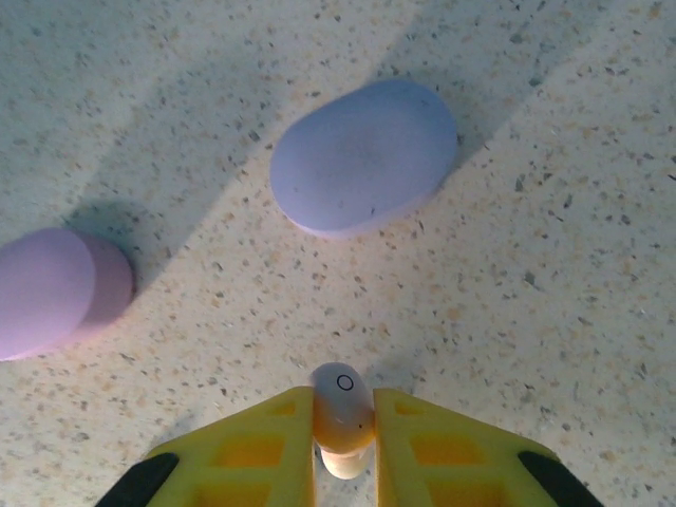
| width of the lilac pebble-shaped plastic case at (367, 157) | 5.8 cm |
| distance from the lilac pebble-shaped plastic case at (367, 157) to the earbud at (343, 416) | 7.3 cm |
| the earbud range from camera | 9.0 cm |
